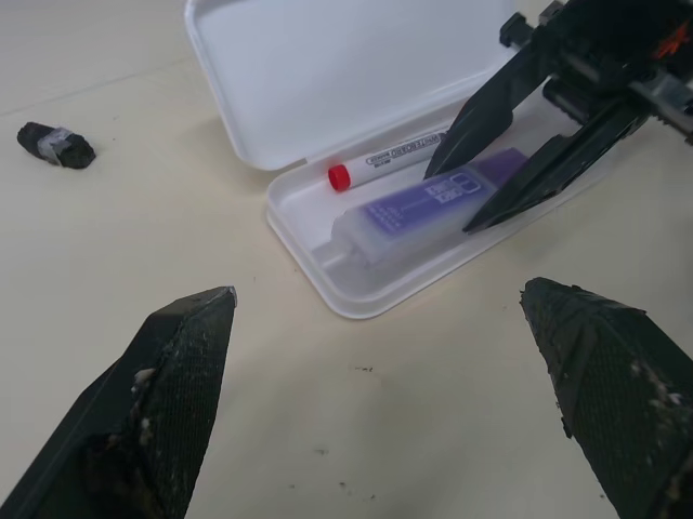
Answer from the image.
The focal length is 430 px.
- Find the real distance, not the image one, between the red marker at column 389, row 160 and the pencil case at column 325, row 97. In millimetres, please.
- 49 mm
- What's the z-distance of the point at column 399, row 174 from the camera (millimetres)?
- 247 mm
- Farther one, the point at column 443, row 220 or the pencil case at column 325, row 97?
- the pencil case at column 325, row 97
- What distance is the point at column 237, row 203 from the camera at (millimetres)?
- 229 mm
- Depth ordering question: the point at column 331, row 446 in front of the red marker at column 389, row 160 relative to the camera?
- yes
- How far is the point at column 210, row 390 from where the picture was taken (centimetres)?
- 8.6 cm
